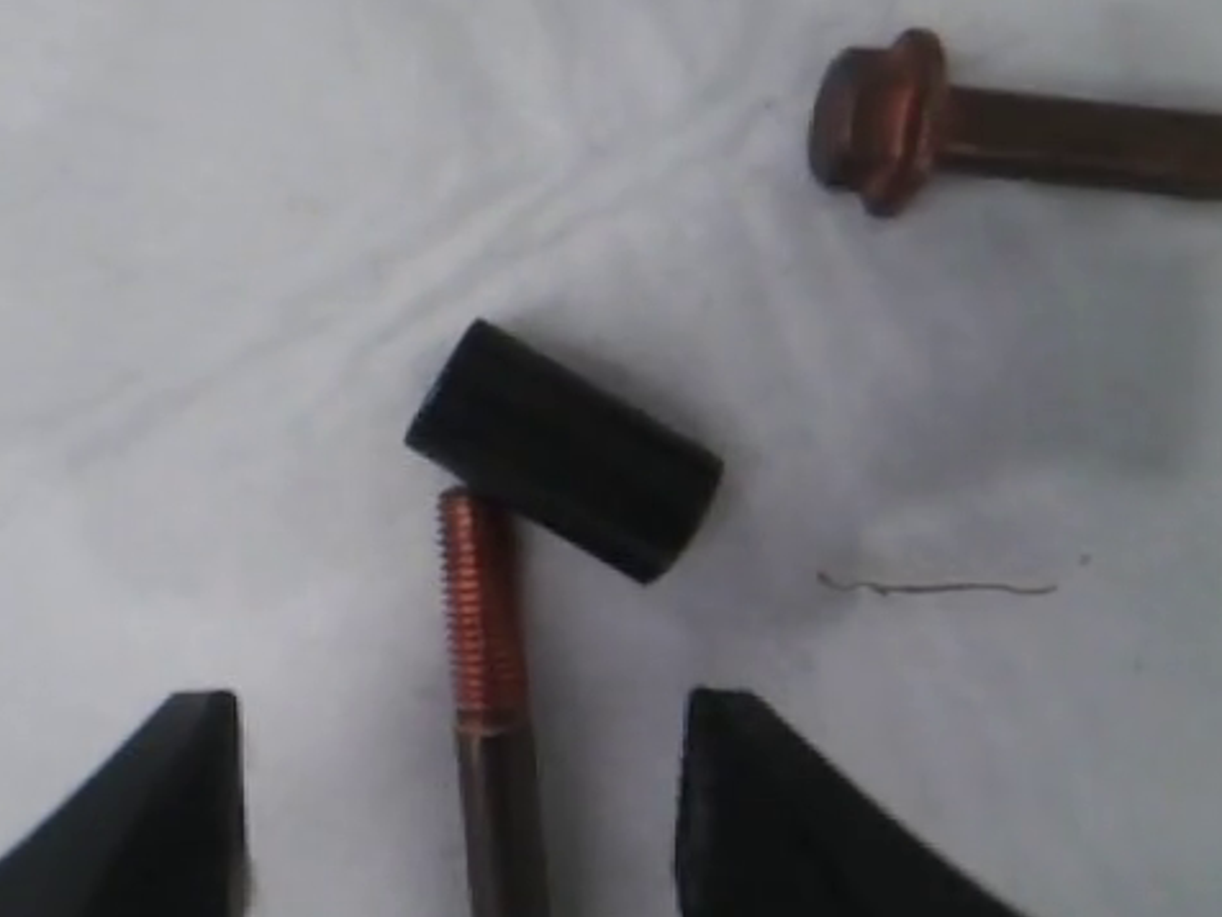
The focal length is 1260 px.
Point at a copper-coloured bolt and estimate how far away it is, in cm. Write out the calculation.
Location: (894, 124)
Opposite edges: (813, 125), (1188, 112)
Span in pixels = √((1188 − 813)² + (125 − 112)²) = 375 px
Real span ≈ 4.0 cm
Depth = focal length × real span / span in pixels = 1260 × 4.0 / 375 = 13.4 cm
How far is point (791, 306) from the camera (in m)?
0.148
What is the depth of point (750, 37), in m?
0.144
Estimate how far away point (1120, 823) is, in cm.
15.4
